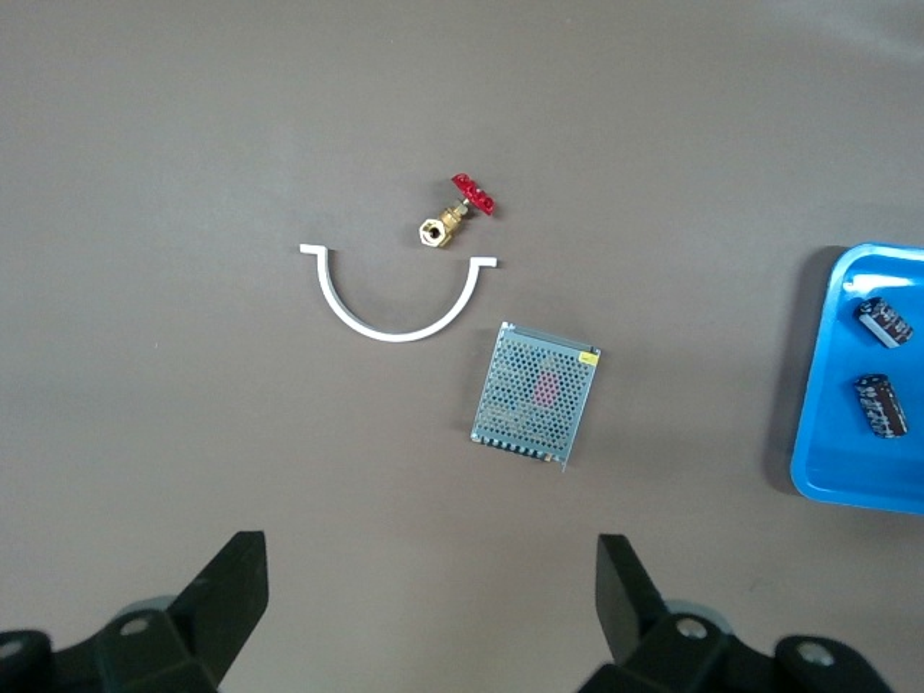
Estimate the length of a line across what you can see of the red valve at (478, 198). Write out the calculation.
True size: about 4.8 cm
Edges: (456, 176), (492, 212)
Size in the image = sqrt((492 - 456)^2 + (212 - 176)^2) = 51 px
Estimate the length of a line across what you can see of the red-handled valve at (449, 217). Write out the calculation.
True size: about 7.6 cm
Edges: (424, 243), (480, 187)
Size in the image = sqrt((480 - 424)^2 + (243 - 187)^2) = 79 px
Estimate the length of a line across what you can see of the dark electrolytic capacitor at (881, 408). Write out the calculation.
True size: about 6.5 cm
Edges: (867, 376), (894, 436)
Size in the image = sqrt((894 - 867)^2 + (436 - 376)^2) = 66 px
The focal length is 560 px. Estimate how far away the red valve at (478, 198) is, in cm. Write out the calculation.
Distance = focal length * true size / size in the image = 560 * 4.8 / 51 = 52.7 cm
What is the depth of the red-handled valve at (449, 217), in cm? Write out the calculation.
Distance = focal length * true size / size in the image = 560 * 7.6 / 79 = 53.9 cm
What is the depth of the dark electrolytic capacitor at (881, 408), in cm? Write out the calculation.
Distance = focal length * true size / size in the image = 560 * 6.5 / 66 = 55.2 cm
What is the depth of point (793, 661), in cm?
9.4
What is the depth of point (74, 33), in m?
0.56
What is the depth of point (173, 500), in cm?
62.1
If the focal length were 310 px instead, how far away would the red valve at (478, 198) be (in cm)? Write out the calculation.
Distance = focal length * true size / size in the image = 310 * 4.8 / 51 = 29.2 cm
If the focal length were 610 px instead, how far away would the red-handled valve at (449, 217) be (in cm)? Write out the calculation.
Distance = focal length * true size / size in the image = 610 * 7.6 / 79 = 58.7 cm
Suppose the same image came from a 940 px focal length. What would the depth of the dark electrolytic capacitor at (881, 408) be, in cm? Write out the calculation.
Distance = focal length * true size / size in the image = 940 * 6.5 / 66 = 92.6 cm
